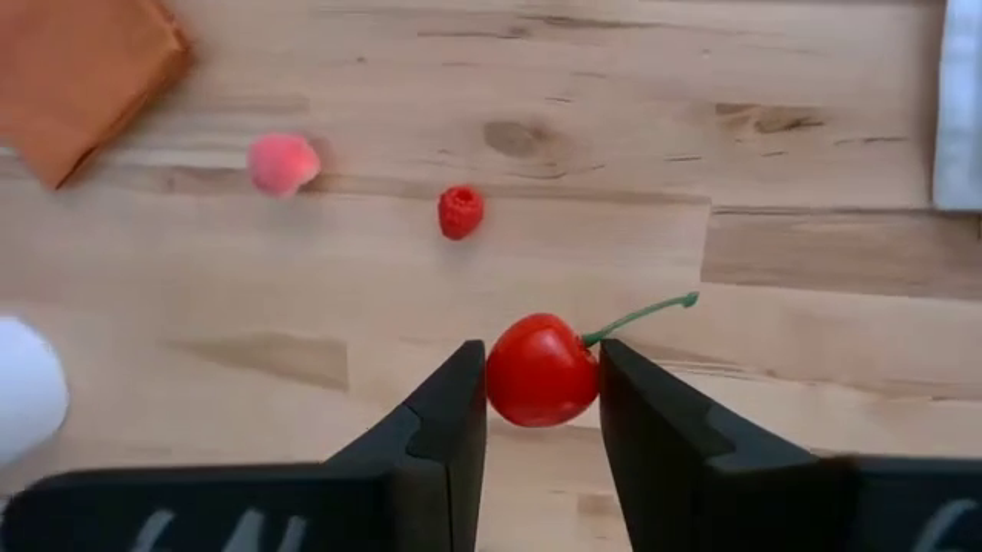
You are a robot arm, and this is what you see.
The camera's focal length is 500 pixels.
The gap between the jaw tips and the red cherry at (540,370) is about 0.7 inches.
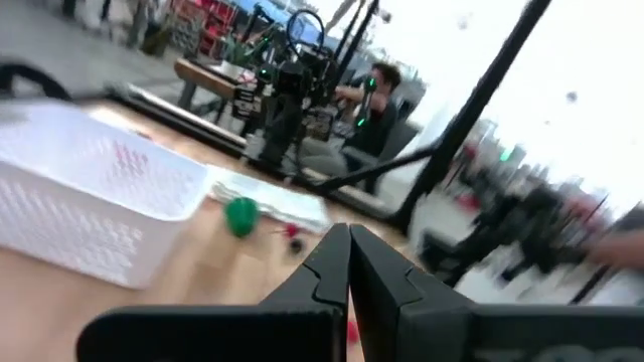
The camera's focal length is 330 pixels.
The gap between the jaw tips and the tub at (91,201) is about 9.1 inches.
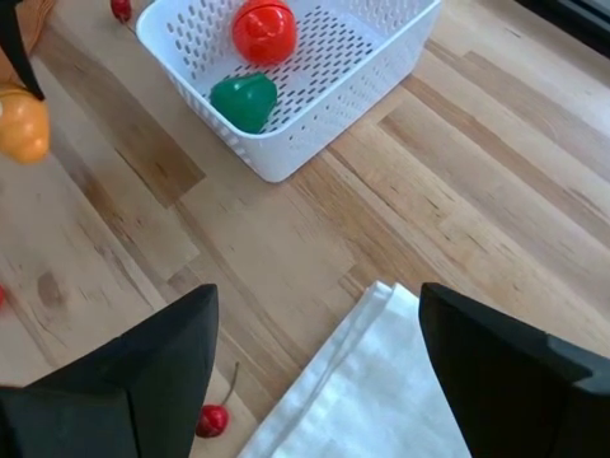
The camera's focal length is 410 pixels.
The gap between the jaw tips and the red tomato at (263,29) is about 11.3 inches.
